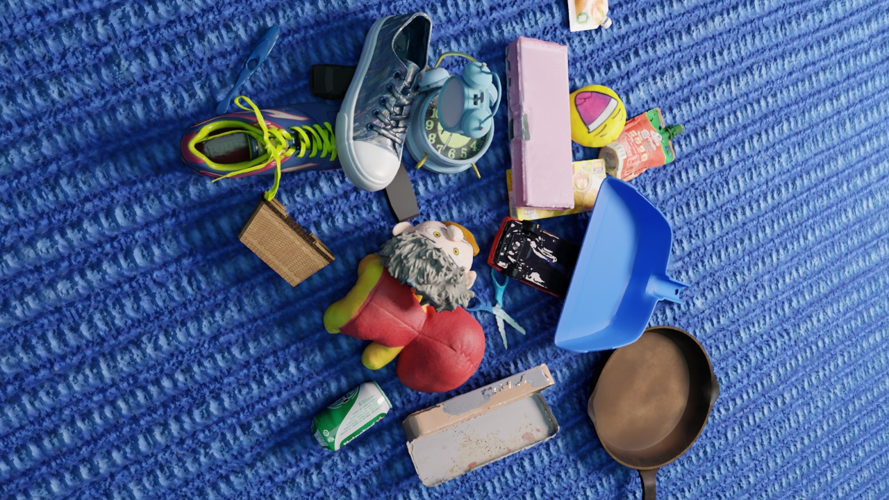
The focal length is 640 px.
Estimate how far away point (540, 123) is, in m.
0.858
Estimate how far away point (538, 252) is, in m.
0.879
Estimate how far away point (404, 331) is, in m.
0.781
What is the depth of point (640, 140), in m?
0.941
